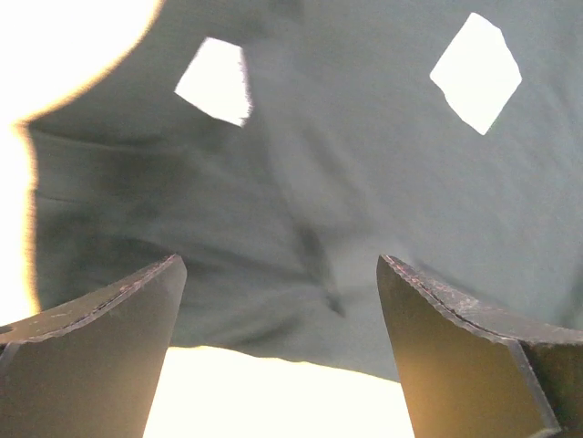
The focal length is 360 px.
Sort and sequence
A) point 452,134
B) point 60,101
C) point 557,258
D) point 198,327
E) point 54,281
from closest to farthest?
point 60,101 < point 54,281 < point 198,327 < point 452,134 < point 557,258

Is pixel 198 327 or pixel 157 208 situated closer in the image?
pixel 157 208

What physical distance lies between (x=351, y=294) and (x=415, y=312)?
159 mm

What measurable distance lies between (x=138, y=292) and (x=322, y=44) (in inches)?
6.20

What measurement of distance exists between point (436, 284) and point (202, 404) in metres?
0.197

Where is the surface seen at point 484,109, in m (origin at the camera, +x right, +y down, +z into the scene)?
(0.141, -0.085, 0.262)

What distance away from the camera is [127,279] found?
113mm

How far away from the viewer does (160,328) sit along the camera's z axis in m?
0.126

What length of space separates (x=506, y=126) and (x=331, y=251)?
0.576 feet

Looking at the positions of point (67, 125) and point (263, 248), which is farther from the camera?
point (263, 248)

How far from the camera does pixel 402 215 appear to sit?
0.261 m

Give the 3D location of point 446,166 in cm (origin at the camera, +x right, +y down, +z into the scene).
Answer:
(11.4, -4.3, 26.4)

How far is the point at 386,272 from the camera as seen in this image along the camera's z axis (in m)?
0.140

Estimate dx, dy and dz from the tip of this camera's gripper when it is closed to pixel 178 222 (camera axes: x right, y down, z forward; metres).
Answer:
(-0.055, -0.017, 0.040)

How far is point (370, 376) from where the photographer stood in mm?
308

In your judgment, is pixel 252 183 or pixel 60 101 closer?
pixel 60 101

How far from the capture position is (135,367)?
107mm

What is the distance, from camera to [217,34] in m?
0.168

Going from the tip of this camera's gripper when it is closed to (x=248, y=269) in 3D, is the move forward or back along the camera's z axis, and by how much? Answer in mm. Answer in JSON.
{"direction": "forward", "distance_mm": 69}

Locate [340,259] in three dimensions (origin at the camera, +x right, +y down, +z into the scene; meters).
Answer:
(0.032, 0.025, 0.248)

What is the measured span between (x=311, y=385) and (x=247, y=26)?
0.249m

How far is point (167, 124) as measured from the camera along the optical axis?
170 mm

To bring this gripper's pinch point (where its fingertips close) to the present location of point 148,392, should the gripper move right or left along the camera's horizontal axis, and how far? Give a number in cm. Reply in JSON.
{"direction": "left", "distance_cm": 4.2}

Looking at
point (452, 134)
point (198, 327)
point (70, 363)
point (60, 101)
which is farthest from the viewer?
point (452, 134)

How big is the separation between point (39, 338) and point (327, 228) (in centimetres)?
18.2

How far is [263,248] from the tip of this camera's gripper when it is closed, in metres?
0.070

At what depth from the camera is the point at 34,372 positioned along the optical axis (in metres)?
0.066
